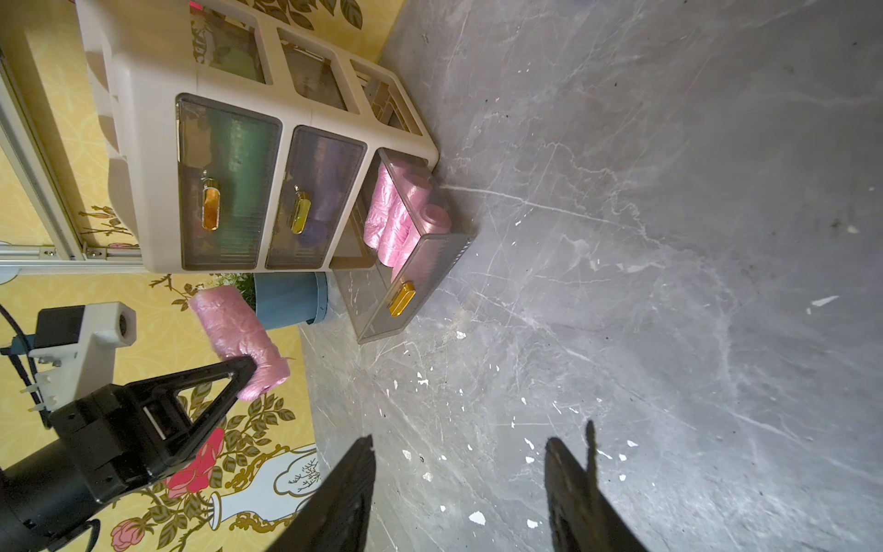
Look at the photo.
Question: Someone behind the camera is looking at the shiny gold handle at (406, 294). Which way should they turn their head to see the outer pink roll at (234, 330), right or left?
(A) left (B) right
Answer: (A) left

Question: In the horizontal range covered by the shiny gold handle at (406, 294) and the outer pink roll at (234, 330), is the outer pink roll at (234, 330) at the right or left end?
(A) left (B) right
Answer: (A) left

